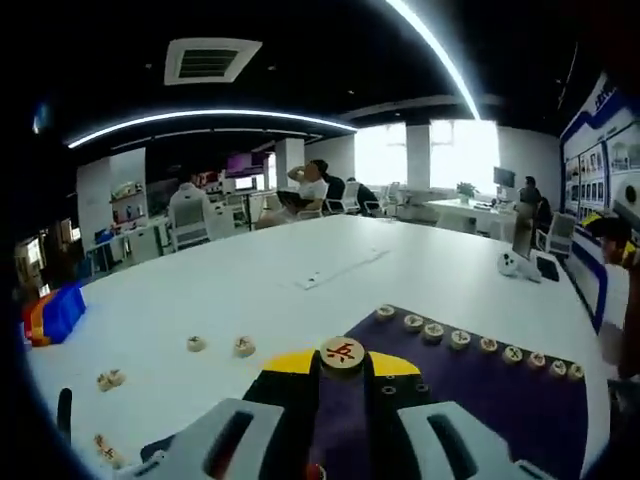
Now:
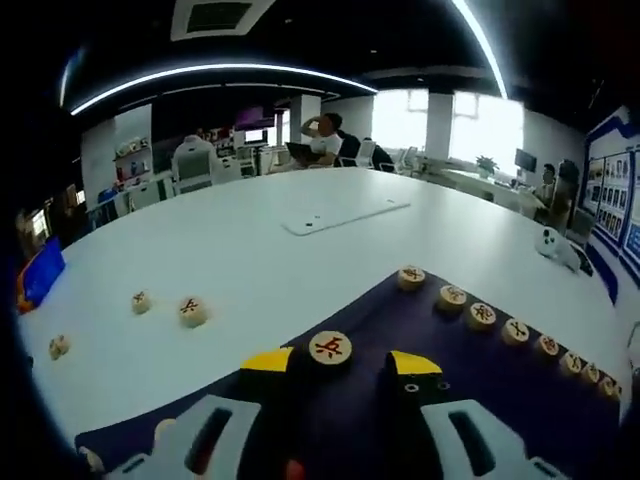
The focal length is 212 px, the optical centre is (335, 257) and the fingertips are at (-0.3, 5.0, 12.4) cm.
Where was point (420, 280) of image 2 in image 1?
[390, 314]
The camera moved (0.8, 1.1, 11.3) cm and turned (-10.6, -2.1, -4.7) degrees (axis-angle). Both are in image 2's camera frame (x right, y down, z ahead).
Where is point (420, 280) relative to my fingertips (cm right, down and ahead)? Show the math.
Same point in image 1: (390, 314)
Lens distortion: small
With the camera's turn undone = (390, 314) rotated by (10.6, 2.1, 4.7) degrees = (393, 278)
Disparity in x = 393 - 420 = -27 px
Pixels from centre = 393 - 335 = 58 px
Depth = (focal length * move right - pixels from centre * move ahead) / disparity = (212 * 0.8 - 58 * 11.3) / (-27) = (169.6 - 655.4) / (-27) = -485.8 / (-27) = 18.0 cm
Right of the camera: about 7.7 cm
Down from the camera: about 2.1 cm
Offset = (right, down, depth) - fingertips = (7.7, 2.1, 18.0) - (-0.3, 5.0, 12.4) = (8.0, -2.9, 5.6) cm
Between the fingers? no
